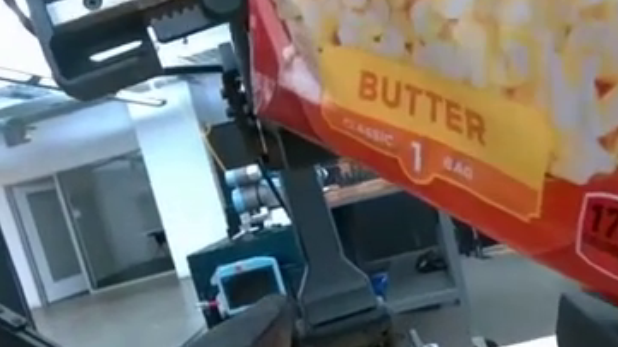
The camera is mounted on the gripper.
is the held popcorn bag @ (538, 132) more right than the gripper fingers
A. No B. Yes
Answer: B
